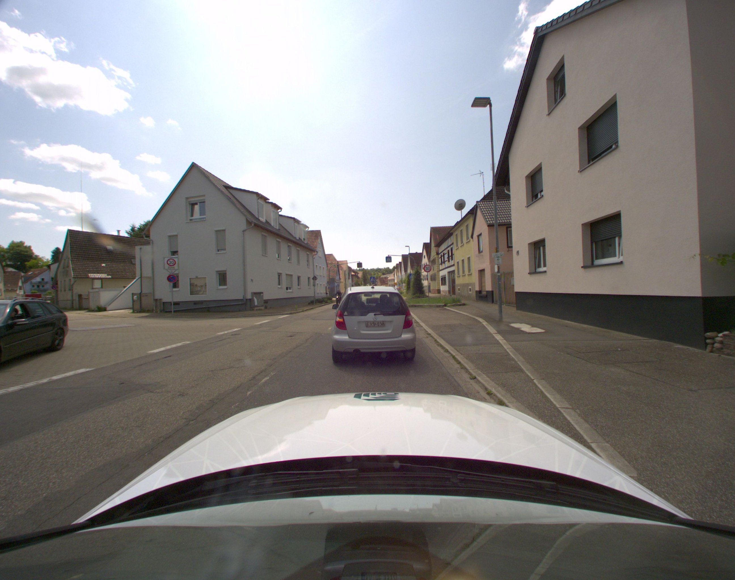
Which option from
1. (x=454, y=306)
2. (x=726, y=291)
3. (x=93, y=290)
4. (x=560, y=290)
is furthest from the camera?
(x=93, y=290)

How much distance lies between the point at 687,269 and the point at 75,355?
44.3ft

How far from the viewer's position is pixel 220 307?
20635mm

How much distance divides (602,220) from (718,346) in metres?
4.02

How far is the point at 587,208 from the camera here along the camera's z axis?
781 centimetres

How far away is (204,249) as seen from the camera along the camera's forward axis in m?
20.8

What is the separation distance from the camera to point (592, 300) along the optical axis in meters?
7.83

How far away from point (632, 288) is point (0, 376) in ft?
43.0

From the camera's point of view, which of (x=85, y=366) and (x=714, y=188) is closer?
(x=714, y=188)

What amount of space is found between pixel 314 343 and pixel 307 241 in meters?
28.2

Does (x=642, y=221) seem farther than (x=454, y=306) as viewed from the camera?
No

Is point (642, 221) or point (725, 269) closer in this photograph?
point (725, 269)

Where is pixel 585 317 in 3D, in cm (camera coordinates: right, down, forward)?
(637, 85, 821)

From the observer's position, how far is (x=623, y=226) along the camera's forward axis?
6.58 m

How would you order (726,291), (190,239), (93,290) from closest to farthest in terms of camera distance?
(726,291) < (190,239) < (93,290)

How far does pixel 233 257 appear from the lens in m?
20.2

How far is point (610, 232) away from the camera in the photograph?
24.1 feet

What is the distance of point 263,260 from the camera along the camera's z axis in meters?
22.3

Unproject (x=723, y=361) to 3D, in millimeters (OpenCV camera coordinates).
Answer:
(5477, 1129, 4297)

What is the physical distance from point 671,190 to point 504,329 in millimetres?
4787

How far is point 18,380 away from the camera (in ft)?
16.2

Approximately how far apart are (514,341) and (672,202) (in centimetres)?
405

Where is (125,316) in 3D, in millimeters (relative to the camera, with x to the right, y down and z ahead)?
(-18617, 2079, 20702)
